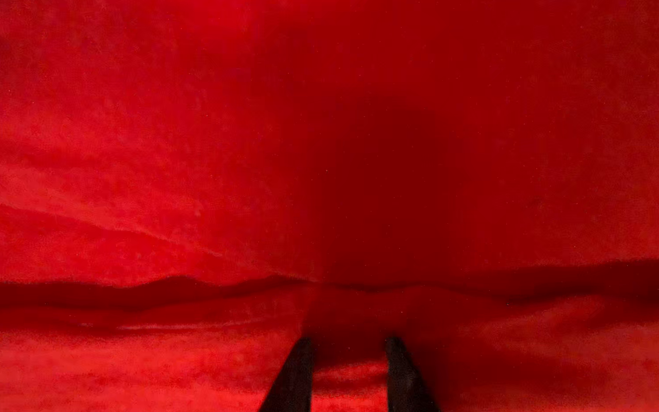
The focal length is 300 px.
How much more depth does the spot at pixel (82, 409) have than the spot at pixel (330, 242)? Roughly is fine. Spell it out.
three centimetres

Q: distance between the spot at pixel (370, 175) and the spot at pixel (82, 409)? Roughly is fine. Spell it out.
thirteen centimetres

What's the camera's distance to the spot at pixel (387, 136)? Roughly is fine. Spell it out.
eight centimetres

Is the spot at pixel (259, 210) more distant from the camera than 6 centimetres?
yes

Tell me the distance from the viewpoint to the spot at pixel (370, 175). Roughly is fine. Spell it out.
eight centimetres

